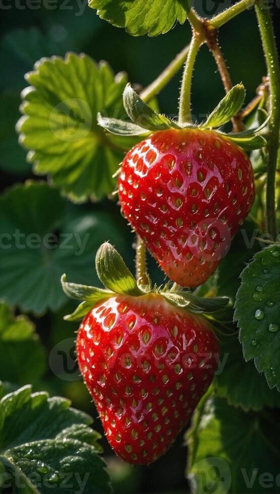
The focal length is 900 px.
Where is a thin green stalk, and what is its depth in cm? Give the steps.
Location: (188, 80)
Opposite edges: (181, 123), (194, 35)
Span in pixels = √((194 − 181)² + (123 − 35)²) = 89 px
True span ≈ 2.2 cm
Distance = focal length × true span ÷ span in pixels = 900 × 2.2 ÷ 89 = 22.2 cm
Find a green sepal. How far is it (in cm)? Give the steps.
Location: (196, 302)
Opposite edges: (160, 294), (226, 305)
Span in pixels = √((226 − 160)² + (305 − 294)²) = 67 px
True span ≈ 1.6 cm
Distance = focal length × true span ÷ span in pixels = 900 × 1.6 ÷ 67 = 21.5 cm
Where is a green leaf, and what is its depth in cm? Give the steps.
Location: (72, 124)
Opposite edges: (65, 56), (81, 201)
Span in pixels = √((81 − 65)² + (201 − 56)²) = 146 px
True span ≈ 4.7 cm
Distance = focal length × true span ÷ span in pixels = 900 × 4.7 ÷ 146 = 29.0 cm
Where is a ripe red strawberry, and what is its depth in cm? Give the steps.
Location: (144, 370)
Opposite edges: (143, 296), (147, 462)
Span in pixels = √((147 − 143)² + (462 − 296)²) = 166 px
True span ≈ 4.0 cm
Distance = focal length × true span ÷ span in pixels = 900 × 4.0 ÷ 166 = 21.7 cm
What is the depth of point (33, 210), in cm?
34.2
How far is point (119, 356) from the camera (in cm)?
21.2
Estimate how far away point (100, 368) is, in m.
0.216
